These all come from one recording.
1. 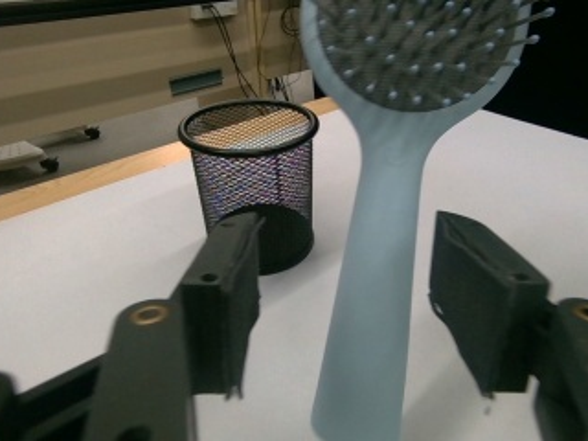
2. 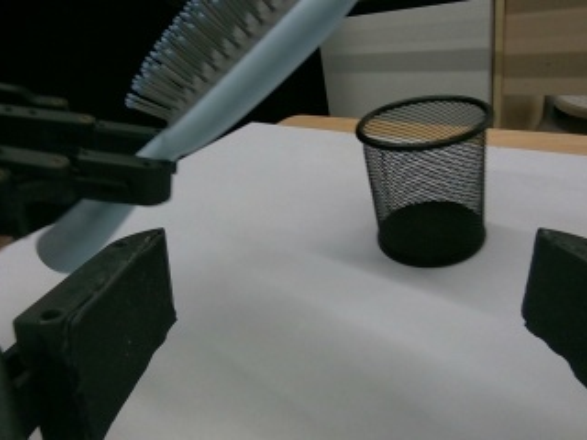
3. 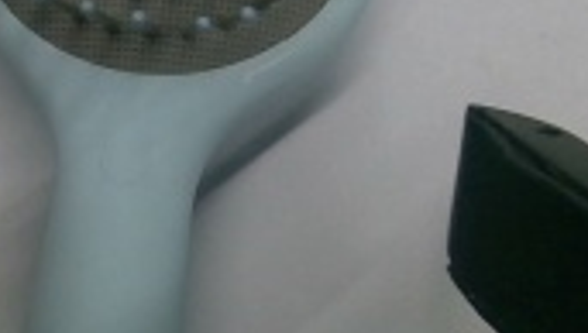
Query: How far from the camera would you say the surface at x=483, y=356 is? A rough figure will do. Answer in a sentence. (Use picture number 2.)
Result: Relative to the camera, the surface at x=483, y=356 sits at a depth of 21 cm.
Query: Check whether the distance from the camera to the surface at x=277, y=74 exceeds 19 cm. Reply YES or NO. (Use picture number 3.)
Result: NO
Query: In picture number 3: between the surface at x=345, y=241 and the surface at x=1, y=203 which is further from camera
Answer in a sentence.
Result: Out of the surface at x=345, y=241 and the surface at x=1, y=203, the one further from the camera is the surface at x=345, y=241.
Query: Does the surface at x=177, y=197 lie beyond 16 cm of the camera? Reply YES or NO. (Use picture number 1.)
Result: YES
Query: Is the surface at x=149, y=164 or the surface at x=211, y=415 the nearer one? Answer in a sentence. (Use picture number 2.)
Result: Measured from the camera, the closer of the surface at x=149, y=164 and the surface at x=211, y=415 is the surface at x=149, y=164.
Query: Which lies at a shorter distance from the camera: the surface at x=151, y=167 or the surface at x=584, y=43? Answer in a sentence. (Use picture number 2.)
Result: Of the surface at x=151, y=167 and the surface at x=584, y=43, nearest the camera position is the surface at x=151, y=167.
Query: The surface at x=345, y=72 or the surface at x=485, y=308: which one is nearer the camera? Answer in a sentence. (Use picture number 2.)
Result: The surface at x=345, y=72 and the surface at x=485, y=308 differ in depth, and the closer of them is the surface at x=485, y=308.
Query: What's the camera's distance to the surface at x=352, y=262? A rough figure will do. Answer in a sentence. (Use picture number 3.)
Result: The surface at x=352, y=262 is at a depth of 13 cm.
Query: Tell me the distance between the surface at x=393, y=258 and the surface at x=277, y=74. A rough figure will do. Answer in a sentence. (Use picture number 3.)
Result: The straight-line distance between the surface at x=393, y=258 and the surface at x=277, y=74 is 5 cm.
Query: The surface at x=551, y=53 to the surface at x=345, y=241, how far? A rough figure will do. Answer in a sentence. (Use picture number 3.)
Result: The estimated distance from the surface at x=345, y=241 to the surface at x=551, y=53 is 5 cm.
